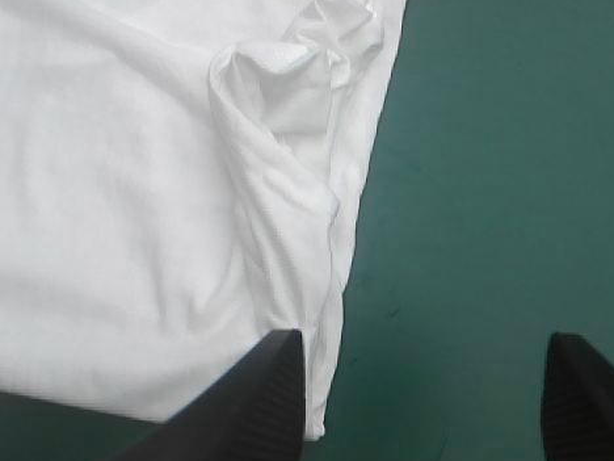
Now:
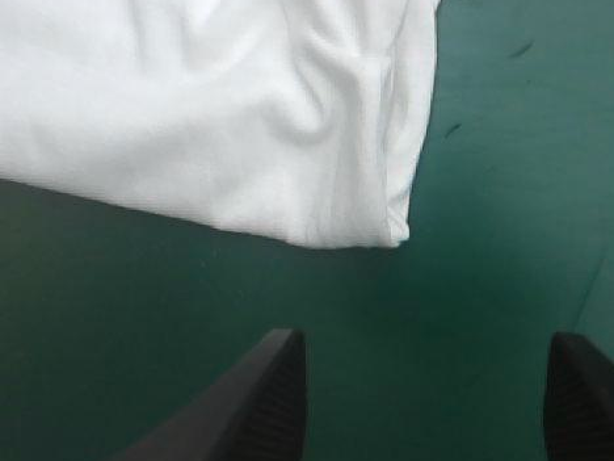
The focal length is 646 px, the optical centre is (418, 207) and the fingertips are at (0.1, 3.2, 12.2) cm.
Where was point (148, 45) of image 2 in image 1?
[167, 319]
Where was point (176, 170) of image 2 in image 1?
[180, 395]
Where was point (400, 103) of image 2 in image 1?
[321, 347]
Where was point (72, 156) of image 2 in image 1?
[114, 390]
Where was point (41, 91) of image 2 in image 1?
[96, 349]
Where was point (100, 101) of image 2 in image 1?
[134, 354]
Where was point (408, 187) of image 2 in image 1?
[325, 400]
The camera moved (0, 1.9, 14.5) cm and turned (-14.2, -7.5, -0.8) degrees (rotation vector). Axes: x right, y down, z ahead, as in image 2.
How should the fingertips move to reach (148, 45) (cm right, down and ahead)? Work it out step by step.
In image 1: (167, 319)
Lens distortion: small
Without the rotation = (167, 319) rotated by (14.2, 7.5, 0.8) degrees = (262, 153)
Disparity in x = 262 - 148 = 114 px
Pixels from centre = 262 - 418 = -156 px
Depth = (focal length × move right - pixels from centre × move ahead) / disparity = (646 × 0 - (-156) × 14.5) / 114 = (0 - (-2262)) / 114 = 2262 / 114 = 19.8 cm
Right of the camera = (x - centre x) × depth / focal length = (148 - 418) × 19.8 / 646 = -8.3 cm
Down from the camera = (y - centre y) × depth / focal length = (45 - 207) × 19.8 / 646 = -5.0 cm
From the fingertips = (right, down, depth) - fingertips = (-8.3, -5.0, 19.8) - (0.1, 3.2, 12.2) = (-8.4, -8.2, 7.6) cm
Between the fingers? no
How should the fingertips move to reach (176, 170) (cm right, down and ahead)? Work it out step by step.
In image 1: (180, 395)
Lens distortion: small
Without the rotation = (180, 395) rotated by (14.2, 7.5, 0.8) degrees = (278, 223)
Disparity in x = 278 - 176 = 102 px
Pixels from centre = 278 - 418 = -140 px
Depth = (focal length × move right - pixels from centre × move ahead) / disparity = (646 × 0 - (-140) × 14.5) / 102 = (0 - (-2030)) / 102 = 2030 / 102 = 19.9 cm
Right of the camera = (x - centre x) × depth / focal length = (176 - 418) × 19.9 / 646 = -7.5 cm
Down from the camera = (y - centre y) × depth / focal length = (170 - 207) × 19.9 / 646 = -1.1 cm
From the fingertips = (right, down, depth) - fingertips = (-7.5, -1.1, 19.9) - (0.1, 3.2, 12.2) = (-7.6, -4.3, 7.7) cm
Between the fingers? no
